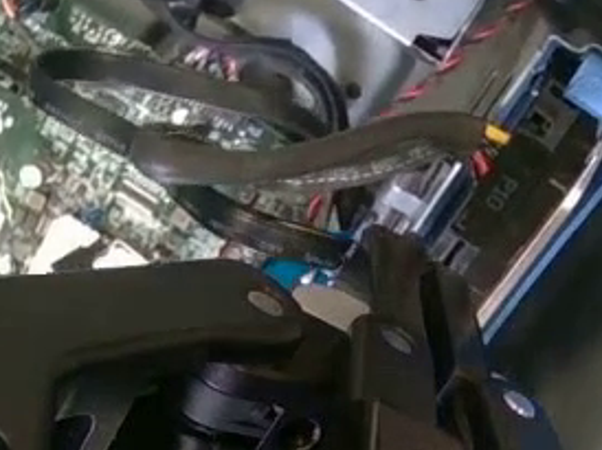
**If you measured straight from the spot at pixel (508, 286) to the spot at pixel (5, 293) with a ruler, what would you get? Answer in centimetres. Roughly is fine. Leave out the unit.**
11

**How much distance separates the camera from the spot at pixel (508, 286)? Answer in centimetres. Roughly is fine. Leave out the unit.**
18

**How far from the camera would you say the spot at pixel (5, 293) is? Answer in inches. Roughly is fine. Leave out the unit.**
4

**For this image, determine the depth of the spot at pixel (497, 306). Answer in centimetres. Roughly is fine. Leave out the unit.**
18

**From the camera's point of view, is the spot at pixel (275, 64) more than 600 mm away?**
No.

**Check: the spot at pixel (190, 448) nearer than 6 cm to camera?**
No.

